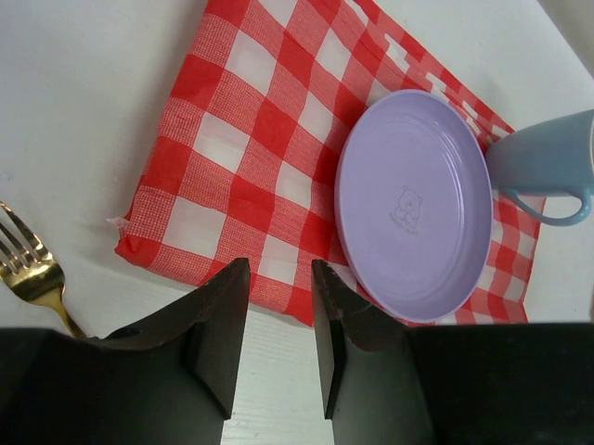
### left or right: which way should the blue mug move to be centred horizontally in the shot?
left

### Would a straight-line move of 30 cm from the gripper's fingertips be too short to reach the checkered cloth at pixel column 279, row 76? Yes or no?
no

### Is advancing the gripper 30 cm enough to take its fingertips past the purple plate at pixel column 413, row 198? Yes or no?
yes

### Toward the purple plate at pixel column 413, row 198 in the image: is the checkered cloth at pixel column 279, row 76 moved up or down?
down

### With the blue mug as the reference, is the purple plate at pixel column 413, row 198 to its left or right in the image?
left

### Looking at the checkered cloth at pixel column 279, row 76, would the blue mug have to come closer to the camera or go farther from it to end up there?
closer

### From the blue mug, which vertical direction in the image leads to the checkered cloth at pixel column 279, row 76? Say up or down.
up

